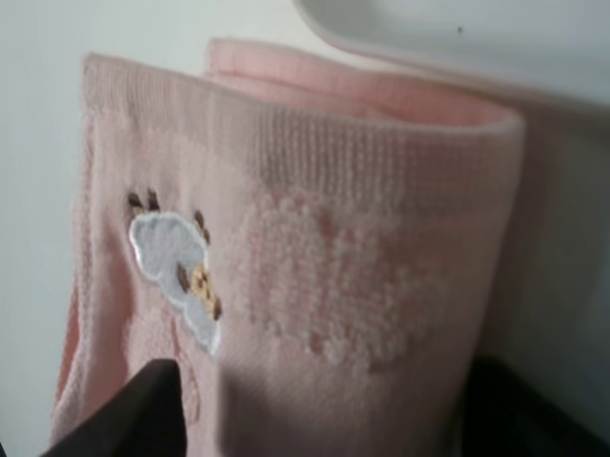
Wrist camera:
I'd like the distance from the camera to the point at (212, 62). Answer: 154 mm.
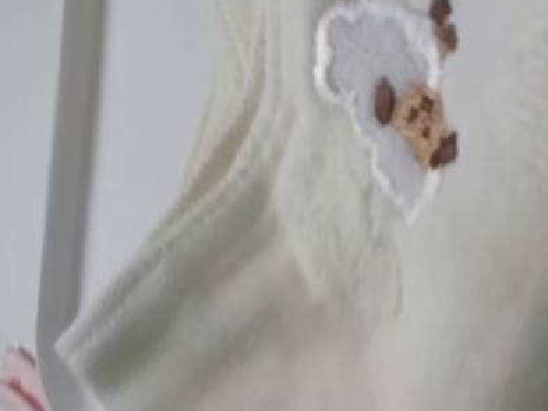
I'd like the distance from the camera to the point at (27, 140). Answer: 341 mm.
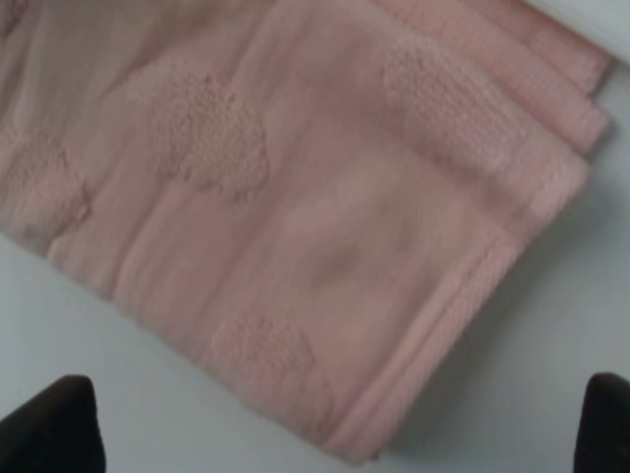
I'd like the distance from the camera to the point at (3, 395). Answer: 209 mm.
